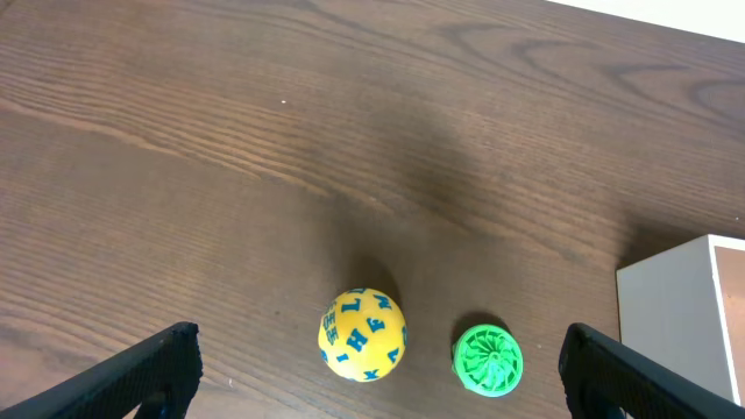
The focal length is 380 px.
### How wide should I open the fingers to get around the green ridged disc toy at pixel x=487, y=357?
To grasp the green ridged disc toy at pixel x=487, y=357, the gripper must open about 5.3 centimetres.

